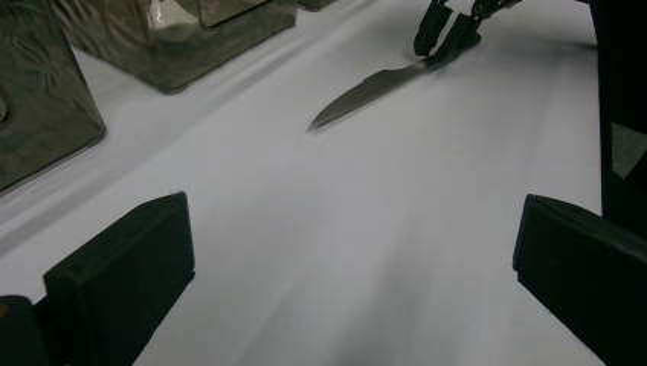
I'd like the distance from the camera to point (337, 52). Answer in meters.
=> 0.282m
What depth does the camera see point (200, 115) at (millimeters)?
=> 211mm
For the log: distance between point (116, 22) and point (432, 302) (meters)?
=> 0.232m
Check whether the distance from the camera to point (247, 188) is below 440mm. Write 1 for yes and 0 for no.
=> 1
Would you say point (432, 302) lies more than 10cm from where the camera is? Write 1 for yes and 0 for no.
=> 1
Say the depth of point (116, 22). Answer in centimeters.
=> 19.4cm
